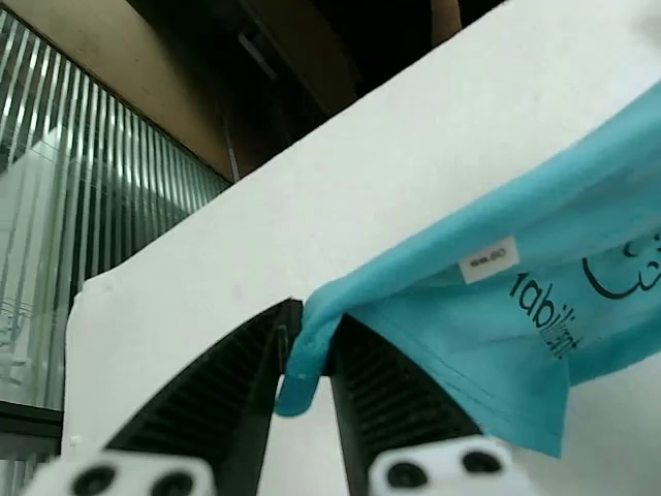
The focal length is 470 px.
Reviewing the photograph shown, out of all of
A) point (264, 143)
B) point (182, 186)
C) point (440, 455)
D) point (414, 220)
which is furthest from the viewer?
point (264, 143)

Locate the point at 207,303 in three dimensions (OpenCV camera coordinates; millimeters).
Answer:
(-147, 67, 563)

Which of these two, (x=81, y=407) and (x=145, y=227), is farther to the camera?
(x=145, y=227)

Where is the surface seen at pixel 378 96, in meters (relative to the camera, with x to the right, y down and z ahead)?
(0.059, -0.182, 0.561)

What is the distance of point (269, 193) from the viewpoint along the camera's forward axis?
0.591 m

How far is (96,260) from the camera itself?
93.3cm

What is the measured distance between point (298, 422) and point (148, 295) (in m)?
0.314

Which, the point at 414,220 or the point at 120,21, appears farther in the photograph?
the point at 120,21

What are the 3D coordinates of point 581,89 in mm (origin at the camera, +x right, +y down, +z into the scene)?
(227, -142, 421)

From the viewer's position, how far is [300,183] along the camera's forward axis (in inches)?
22.34

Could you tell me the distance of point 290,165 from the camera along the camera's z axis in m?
0.591

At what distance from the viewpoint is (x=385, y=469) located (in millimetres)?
74

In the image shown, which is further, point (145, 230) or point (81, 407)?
point (145, 230)

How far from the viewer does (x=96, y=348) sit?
0.641m

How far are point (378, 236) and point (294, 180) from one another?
0.516 ft

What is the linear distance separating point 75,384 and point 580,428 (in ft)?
1.982

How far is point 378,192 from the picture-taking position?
49.4cm

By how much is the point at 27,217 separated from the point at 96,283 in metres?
0.250

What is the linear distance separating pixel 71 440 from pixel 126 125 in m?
0.959

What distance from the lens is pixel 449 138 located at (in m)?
0.476

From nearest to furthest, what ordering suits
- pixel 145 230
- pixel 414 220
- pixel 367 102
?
pixel 414 220
pixel 367 102
pixel 145 230

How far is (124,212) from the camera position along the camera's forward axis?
3.580 ft

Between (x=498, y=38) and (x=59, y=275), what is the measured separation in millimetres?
785
